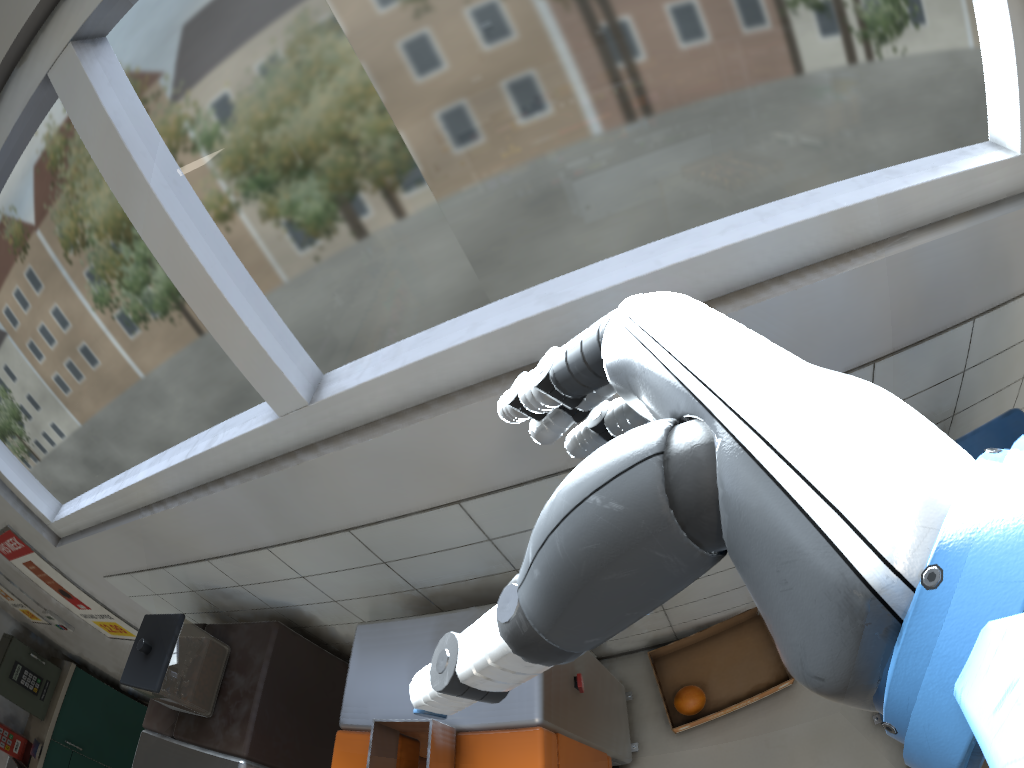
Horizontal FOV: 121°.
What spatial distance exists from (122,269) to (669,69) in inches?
149.46

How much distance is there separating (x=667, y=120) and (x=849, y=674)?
2729 mm

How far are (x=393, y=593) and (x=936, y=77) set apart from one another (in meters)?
3.897

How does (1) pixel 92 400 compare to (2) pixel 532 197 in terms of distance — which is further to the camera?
(1) pixel 92 400

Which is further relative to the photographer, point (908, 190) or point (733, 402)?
point (908, 190)

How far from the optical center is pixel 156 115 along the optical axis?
2.066 meters

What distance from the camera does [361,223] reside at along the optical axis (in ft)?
8.542

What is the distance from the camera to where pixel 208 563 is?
81.8 centimetres

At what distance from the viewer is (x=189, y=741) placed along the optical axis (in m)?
0.624

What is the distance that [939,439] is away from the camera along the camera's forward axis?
0.207 feet

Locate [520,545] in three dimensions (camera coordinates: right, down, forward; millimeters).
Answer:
(13, 251, 726)

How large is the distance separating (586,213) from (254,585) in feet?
7.883

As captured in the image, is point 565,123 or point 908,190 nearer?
point 908,190

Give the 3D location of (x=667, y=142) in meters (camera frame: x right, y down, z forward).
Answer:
(0.841, -1.306, 2.310)

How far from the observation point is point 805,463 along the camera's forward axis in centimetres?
7.4

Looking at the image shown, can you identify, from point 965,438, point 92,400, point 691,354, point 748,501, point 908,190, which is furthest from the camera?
point 92,400

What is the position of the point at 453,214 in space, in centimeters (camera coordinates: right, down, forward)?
(-32.7, -94.7, 258.6)

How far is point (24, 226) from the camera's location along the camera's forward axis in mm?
2342

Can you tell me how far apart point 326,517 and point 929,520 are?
76.0 cm

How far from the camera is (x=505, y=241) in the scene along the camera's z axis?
268.9 cm

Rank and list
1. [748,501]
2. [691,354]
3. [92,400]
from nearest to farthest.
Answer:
1. [748,501]
2. [691,354]
3. [92,400]

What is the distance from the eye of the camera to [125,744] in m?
1.863

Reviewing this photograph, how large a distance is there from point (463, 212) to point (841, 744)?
2.747 m
